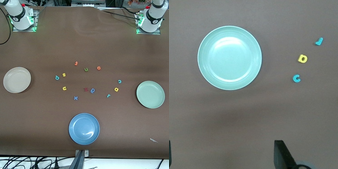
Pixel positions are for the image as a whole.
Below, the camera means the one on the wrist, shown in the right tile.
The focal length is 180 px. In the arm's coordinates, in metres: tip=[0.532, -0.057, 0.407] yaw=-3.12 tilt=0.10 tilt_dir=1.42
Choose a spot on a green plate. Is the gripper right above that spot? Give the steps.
Green plate: at (229, 57)
Spot straight below the gripper: (232, 74)
Error right in the image: about -0.010 m
Error up in the image: about 0.053 m
Image right, in the arm's axes = (cos(yaw), sin(yaw)) = (cos(-3.12), sin(-3.12)) = (-1.000, -0.022)
Image up, in the arm's axes = (-sin(yaw), cos(yaw)) = (0.022, -1.000)
Move = error right * image right + error up * image up = -0.010 * (-1.000, -0.022) + 0.053 * (0.022, -1.000) = (0.011, -0.053) m
Target = tip + move = (0.532, -0.057) + (0.011, -0.053) = (0.543, -0.110) m
Distance to move = sqrt(0.011^2 + (-0.053)^2) = 0.054 m
Lined up (within 0.02 m)? 0.054 >= 0.02, so no
